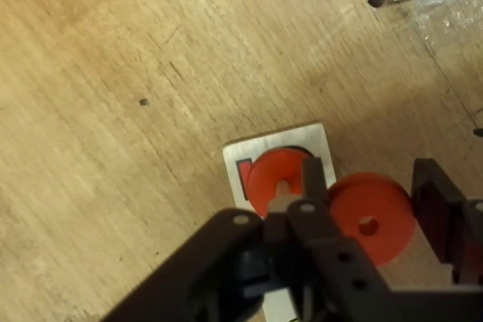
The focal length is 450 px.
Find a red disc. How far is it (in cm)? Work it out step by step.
Position in the image: (369, 198)
Opposite edges: (341, 179), (406, 244)
Size in pixels = sqrt((406 - 341)^2 + (244 - 179)^2) = 92 px
Real size: about 3.3 cm
Depth = focal length * real size / size in pixels = 450 * 3.3 / 92 = 16.1 cm
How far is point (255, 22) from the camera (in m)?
0.233
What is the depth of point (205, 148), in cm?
24.0
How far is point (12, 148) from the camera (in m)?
0.238
